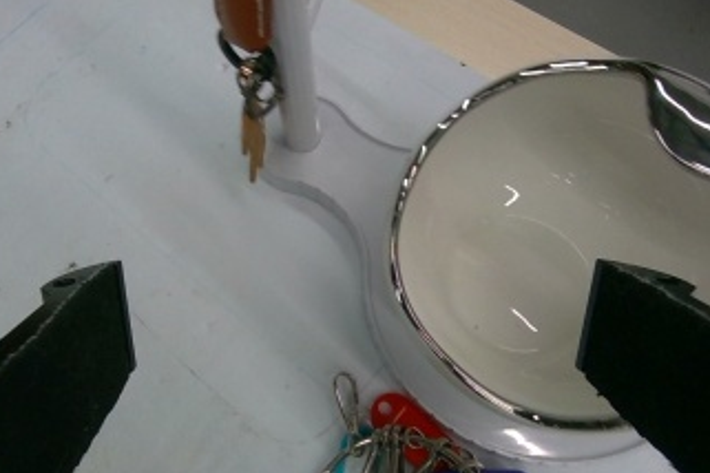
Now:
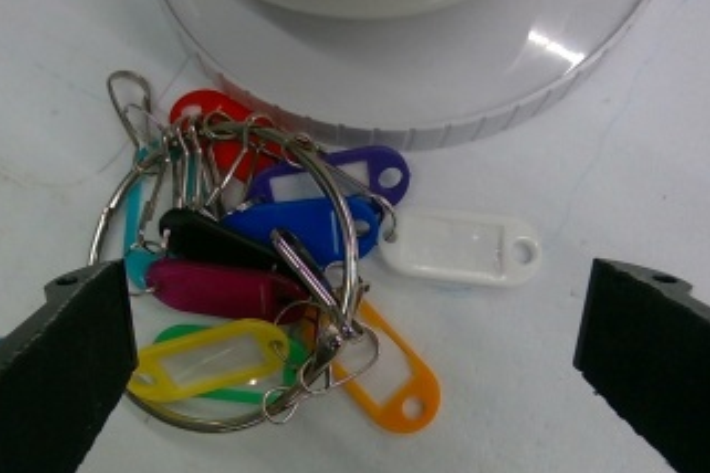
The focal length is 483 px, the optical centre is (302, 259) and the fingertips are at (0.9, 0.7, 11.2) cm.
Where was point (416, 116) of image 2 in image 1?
[544, 454]
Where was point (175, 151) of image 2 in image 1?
[380, 445]
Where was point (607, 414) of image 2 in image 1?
out of view
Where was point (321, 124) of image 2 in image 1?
[481, 448]
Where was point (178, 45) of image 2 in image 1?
[376, 354]
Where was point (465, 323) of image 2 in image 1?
out of view
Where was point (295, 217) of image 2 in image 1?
out of view
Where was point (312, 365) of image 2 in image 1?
out of view
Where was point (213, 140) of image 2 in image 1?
[407, 446]
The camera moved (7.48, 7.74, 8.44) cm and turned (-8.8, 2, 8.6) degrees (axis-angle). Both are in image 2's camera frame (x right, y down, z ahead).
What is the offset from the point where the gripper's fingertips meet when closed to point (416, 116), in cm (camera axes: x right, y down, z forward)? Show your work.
Same point in image 1: (544, 454)
Lens distortion: small
With the camera's turn undone = (544, 454) rotated by (8.8, -2, -8.6) degrees = (533, 336)
Disparity in y = 336 − 116 = 220 px
Pixels from centre = 336 − 259 = 77 px
Depth = (focal length × move down − pixels from centre × move ahead) / disparity = (483 × 7.74 − 77 × 8.44) / 220 = (3738.42 − 649.88) / 220 = 3088.54 / 220 = 14.0 cm
Right of the camera = (x − centre x) × depth / focal length = (416 − 302) × 14.0 / 483 = 3.3 cm
Down from the camera = (y − centre y) × depth / focal length = (116 − 259) × 14.0 / 483 = -4.1 cm
From the fingertips = (right, down, depth) − fingertips = (3.3, -4.1, 14.0) − (0.9, 0.7, 11.2) = (2.4, -4.8, 2.8) cm
Between the fingers? no
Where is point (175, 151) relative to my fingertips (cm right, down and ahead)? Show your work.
Same point in image 1: (380, 445)
Lens distortion: small
With the camera's turn undone = (380, 445) rotated by (8.8, -2, -8.6) degrees = (380, 352)
Disparity in x = 380 − 175 = 205 px
Pixels from centre = 380 − 302 = 78 px
Depth = (focal length × move right − pixels from centre × move ahead) / disparity = (483 × 7.48 − 78 × 8.44) / 205 = (3612.84 − 658.32) / 205 = 2954.52 / 205 = 14.4 cm
Right of the camera = (x − centre x) × depth / focal length = (175 − 302) × 14.4 / 483 = -3.8 cm
Down from the camera = (y − centre y) × depth / focal length = (151 − 259) × 14.4 / 483 = -3.2 cm
From the fingertips = (right, down, depth) − fingertips = (-3.8, -3.2, 14.4) − (0.9, 0.7, 11.2) = (-4.7, -3.9, 3.2) cm
Between the fingers? no
